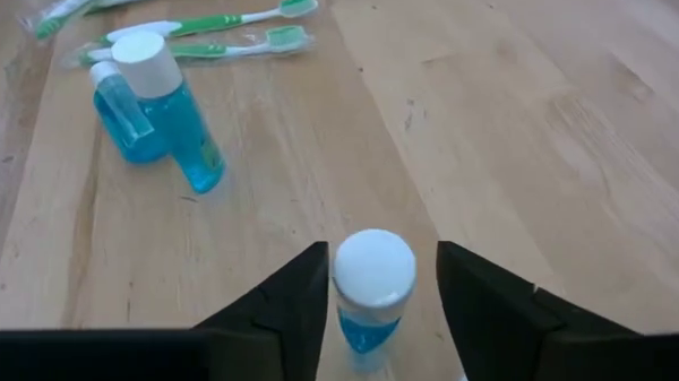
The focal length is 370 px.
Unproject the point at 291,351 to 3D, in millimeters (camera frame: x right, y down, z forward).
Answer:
(-8, 28, 64)

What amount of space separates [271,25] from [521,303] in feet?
1.011

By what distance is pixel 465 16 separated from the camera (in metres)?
0.306

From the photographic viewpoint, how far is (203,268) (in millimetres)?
196

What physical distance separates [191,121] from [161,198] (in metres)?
0.059

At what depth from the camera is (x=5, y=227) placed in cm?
21.7

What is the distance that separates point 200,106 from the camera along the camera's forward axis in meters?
0.263

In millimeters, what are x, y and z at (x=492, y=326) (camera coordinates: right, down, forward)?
(31, 27, 72)

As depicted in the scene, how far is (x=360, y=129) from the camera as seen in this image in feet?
0.800

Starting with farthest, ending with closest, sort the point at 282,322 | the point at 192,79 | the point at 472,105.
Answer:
the point at 192,79 > the point at 472,105 > the point at 282,322

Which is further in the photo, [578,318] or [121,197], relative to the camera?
[121,197]

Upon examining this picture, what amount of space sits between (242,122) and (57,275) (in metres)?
0.137

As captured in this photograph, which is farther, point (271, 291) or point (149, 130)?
point (149, 130)

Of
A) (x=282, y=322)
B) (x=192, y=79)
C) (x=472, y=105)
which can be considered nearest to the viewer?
(x=282, y=322)

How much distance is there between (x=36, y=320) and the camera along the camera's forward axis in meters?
0.185

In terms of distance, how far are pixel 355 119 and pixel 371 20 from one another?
4.47 inches

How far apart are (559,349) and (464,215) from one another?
0.512 ft

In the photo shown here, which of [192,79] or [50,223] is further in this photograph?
[192,79]

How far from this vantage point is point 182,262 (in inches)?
7.80

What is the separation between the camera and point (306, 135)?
243mm

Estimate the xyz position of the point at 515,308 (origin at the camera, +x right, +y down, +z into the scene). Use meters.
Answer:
(0.032, 0.021, 0.065)

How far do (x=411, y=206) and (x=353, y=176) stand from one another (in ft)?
0.129

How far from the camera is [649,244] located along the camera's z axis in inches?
7.40
